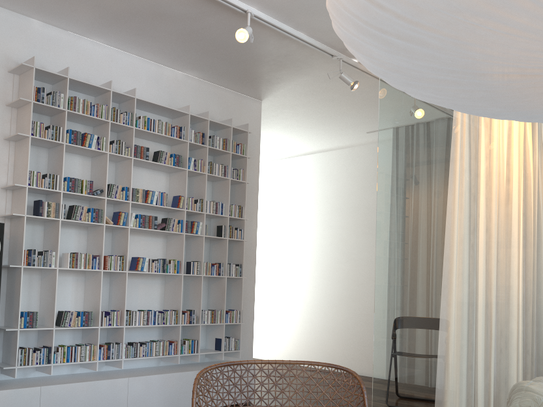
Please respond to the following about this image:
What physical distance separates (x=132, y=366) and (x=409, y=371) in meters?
2.43

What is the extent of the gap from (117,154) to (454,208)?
2480mm

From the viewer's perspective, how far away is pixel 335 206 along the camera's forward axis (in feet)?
23.9

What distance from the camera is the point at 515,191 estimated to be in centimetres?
251

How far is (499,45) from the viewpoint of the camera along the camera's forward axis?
110 centimetres

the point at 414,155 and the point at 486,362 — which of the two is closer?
the point at 486,362

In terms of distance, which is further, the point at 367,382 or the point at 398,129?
the point at 367,382

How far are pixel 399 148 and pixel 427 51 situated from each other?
176 cm

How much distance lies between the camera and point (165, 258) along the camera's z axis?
4.68 m

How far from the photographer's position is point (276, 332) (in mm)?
7668

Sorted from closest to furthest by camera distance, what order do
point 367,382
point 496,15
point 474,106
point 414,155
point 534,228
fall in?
point 496,15 < point 474,106 < point 534,228 < point 414,155 < point 367,382

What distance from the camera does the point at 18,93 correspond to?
3887mm

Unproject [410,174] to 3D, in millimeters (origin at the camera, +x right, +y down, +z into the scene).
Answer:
(678, -137, 2861)

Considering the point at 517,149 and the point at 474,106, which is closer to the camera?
the point at 474,106

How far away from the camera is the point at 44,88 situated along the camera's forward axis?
12.5ft

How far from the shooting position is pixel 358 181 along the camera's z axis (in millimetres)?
7094

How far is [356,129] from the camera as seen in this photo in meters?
6.55

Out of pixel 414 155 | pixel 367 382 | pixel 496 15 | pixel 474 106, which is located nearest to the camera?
pixel 496 15

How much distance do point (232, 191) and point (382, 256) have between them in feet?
8.27

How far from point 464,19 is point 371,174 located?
599 centimetres

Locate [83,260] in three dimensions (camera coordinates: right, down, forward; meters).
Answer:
(-1.30, 0.39, 3.90)

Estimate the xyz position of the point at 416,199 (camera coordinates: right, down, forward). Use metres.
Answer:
(0.70, -0.02, 2.82)

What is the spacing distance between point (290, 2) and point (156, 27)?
1.00m
